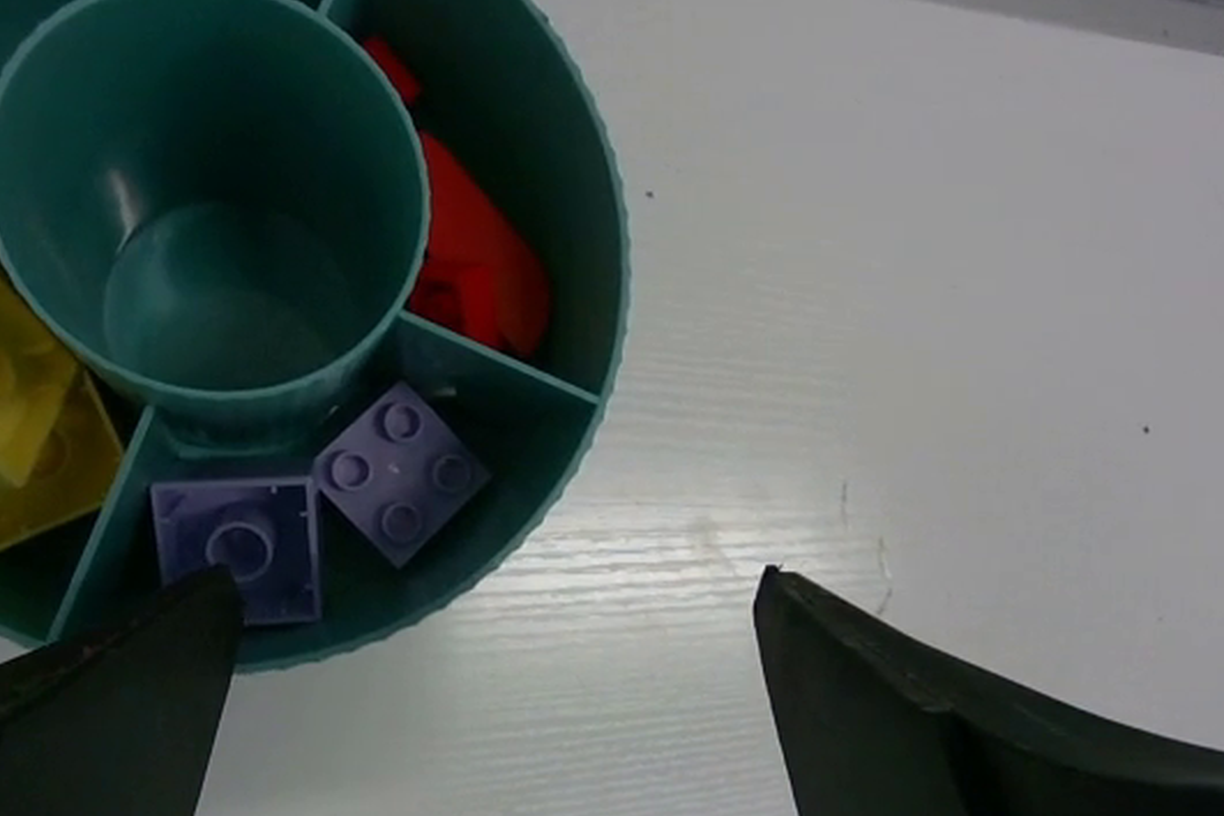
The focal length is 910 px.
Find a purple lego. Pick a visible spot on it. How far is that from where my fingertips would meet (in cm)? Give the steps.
Where the fingertips would meet: at (493, 593), depth ≈ 14.9 cm
Purple lego: at (395, 473), depth ≈ 20.8 cm
Ahead = object depth - fingertip depth = 20.8 - 14.9 = 5.9 cm
Right of the fingertips ≈ -2.5 cm
Down from the fingertips ≈ -2.0 cm
Straight-line distance = √(ahead² + right² + down²) = √(5.9² + (-2.5)² + (-2.0)²) = 6.7 cm
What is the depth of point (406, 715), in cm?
25.2
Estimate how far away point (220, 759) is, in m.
0.237
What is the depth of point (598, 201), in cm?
18.0
